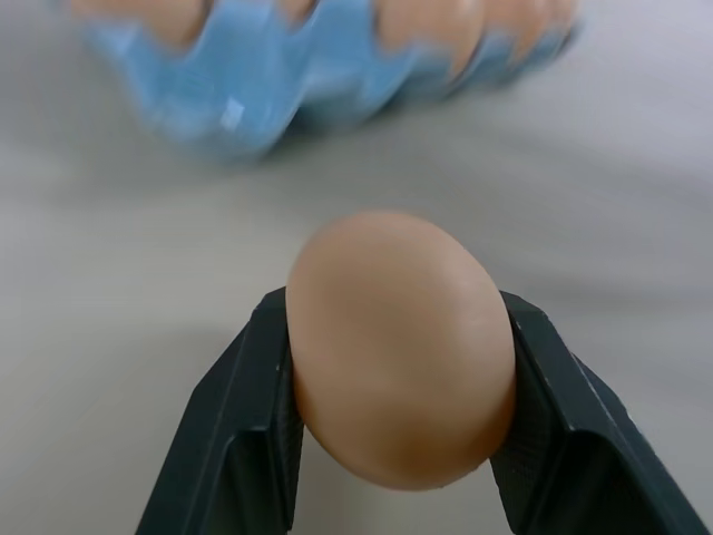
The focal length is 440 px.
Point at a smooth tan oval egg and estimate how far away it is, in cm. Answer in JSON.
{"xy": [400, 349], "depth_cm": 6.4}
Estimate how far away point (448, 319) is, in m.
0.066
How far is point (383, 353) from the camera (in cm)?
6.4
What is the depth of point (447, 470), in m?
0.063
